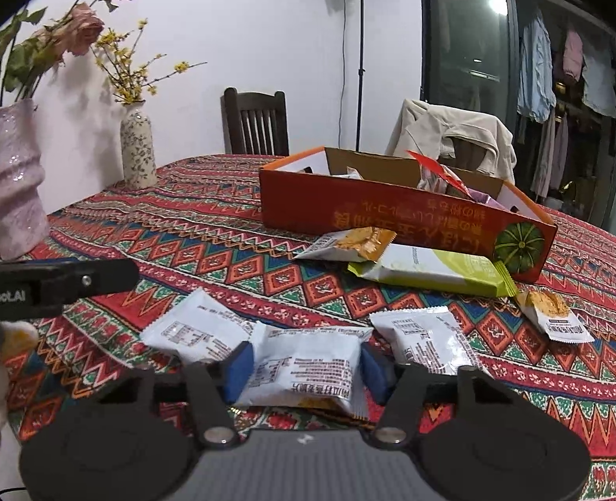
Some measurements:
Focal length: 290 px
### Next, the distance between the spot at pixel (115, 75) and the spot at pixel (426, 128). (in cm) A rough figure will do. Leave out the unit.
110

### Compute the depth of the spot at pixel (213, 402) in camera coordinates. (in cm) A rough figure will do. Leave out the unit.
6

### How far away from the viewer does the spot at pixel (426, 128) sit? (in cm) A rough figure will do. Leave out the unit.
107

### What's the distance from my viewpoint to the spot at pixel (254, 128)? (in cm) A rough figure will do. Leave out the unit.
105

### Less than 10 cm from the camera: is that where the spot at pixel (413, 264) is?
no

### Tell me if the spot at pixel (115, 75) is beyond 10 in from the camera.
yes

